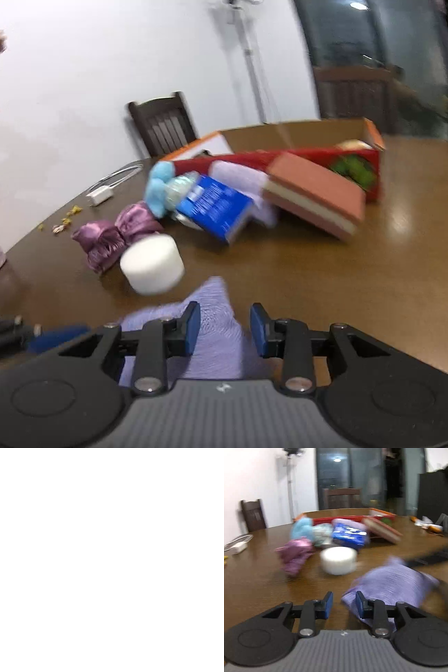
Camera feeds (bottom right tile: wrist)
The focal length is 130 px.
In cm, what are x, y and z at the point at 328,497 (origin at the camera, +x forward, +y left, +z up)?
(126.1, 8.4, 66.8)

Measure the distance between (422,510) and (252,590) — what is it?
2.851 ft

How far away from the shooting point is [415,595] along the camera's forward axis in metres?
0.142

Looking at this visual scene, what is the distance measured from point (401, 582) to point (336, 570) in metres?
0.111

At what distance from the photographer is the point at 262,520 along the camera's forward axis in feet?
3.303

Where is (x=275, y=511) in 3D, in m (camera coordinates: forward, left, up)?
(1.587, 0.853, 0.677)

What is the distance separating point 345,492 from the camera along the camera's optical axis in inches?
48.30

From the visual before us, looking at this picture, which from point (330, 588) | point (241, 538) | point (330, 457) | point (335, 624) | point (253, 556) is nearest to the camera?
point (335, 624)

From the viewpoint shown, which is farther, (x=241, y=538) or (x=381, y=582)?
(x=241, y=538)

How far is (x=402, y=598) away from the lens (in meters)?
0.136

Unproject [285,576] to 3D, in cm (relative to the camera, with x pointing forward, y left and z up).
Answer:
(23.2, 9.7, -3.1)

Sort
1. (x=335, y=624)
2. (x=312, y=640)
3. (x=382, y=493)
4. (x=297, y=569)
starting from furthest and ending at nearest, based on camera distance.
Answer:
1. (x=382, y=493)
2. (x=297, y=569)
3. (x=335, y=624)
4. (x=312, y=640)

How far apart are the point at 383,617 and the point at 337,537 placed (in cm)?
23.6

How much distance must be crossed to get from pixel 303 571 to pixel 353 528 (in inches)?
6.41

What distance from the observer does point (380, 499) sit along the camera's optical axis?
6.785 feet

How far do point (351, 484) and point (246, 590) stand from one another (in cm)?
217.5

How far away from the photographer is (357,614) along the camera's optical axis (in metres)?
0.142

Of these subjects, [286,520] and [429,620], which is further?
[286,520]

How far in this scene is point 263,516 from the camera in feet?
3.342

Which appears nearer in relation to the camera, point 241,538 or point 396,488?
point 241,538

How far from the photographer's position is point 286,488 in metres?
1.648

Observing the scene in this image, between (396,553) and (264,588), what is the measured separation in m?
0.290

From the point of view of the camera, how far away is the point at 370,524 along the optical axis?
312mm
